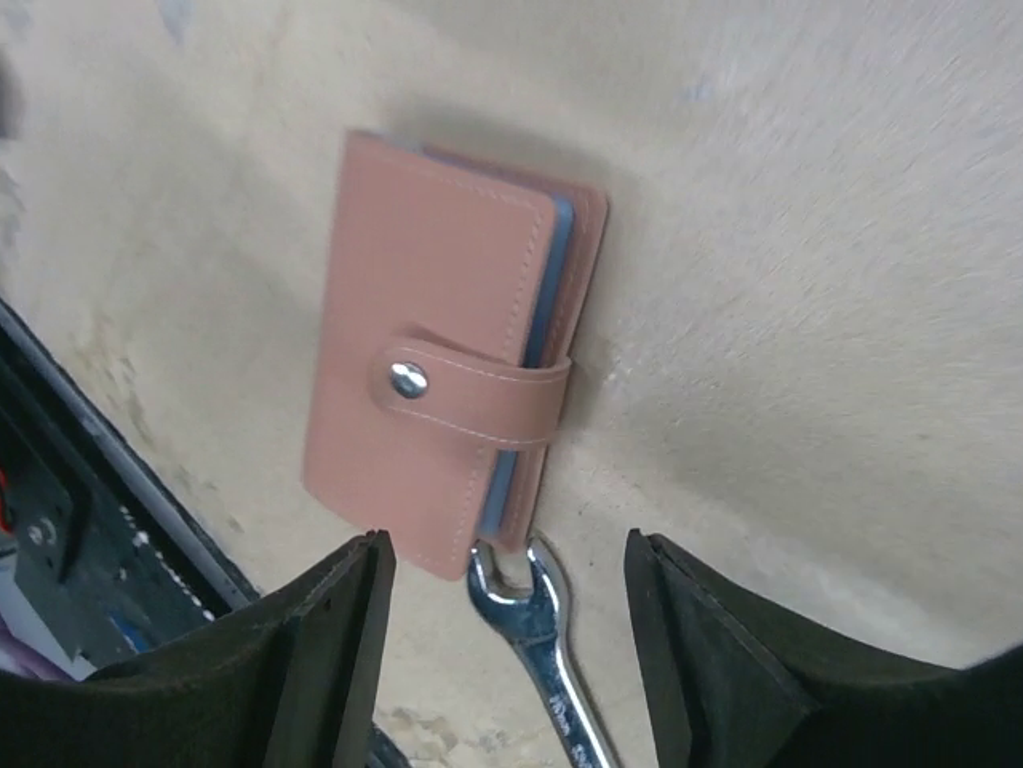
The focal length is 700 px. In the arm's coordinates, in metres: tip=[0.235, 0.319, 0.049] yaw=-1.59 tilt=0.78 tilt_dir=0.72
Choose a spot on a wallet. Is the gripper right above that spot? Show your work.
Wallet: pixel (465, 236)
Where the gripper would land: (608, 498)
Gap right in the image ≈ -0.024 m
Gap up in the image ≈ 0.069 m
Image right, in the arm's axes = (cos(yaw), sin(yaw)) = (cos(-1.59), sin(-1.59)) = (-0.019, -1.000)
Image up, in the arm's axes = (-sin(yaw), cos(yaw)) = (1.000, -0.019)
Move = gap right × image right + gap up × image up = -0.024 × (-0.019, -1.000) + 0.069 × (1.000, -0.019) = (0.069, 0.023) m
Goal = tip + move = (0.235, 0.319) + (0.069, 0.023) = (0.304, 0.342) m
Length of the move = √(0.069² + 0.023²) = 0.073 m
Lined up (within 0.02 m)? 0.073 ≥ 0.02, so no
